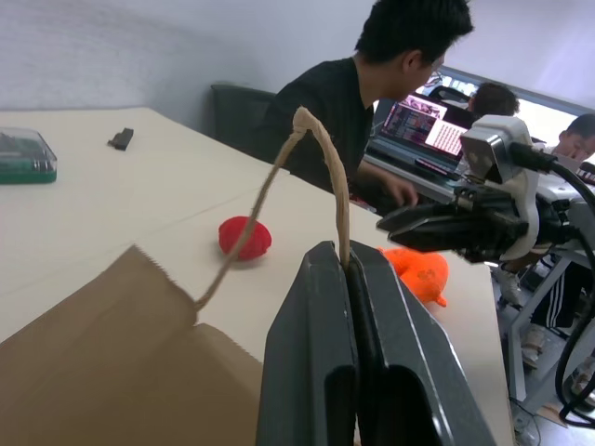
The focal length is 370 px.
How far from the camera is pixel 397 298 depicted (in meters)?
0.068

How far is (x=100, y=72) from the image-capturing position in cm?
80.1

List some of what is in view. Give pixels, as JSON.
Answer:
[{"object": "person", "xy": [321, 111]}]

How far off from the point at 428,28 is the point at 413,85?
129mm

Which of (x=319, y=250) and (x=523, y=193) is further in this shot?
(x=523, y=193)

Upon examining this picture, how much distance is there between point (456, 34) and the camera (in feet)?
2.775

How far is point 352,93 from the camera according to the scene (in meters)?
0.908

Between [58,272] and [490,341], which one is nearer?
[58,272]

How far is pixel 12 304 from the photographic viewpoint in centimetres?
26.5

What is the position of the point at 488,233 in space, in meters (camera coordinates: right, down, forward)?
(0.146, 0.007, 0.280)

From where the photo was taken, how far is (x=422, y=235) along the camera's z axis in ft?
0.910

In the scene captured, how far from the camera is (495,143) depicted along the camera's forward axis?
248mm

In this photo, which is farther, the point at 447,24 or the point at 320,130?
the point at 447,24

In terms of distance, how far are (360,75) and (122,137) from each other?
22.65 inches

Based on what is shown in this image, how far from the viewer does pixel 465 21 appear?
83.6 cm

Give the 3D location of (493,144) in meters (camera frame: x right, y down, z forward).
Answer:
(0.132, -0.055, 0.247)

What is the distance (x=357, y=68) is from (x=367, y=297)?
939 mm

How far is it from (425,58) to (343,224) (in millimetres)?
915
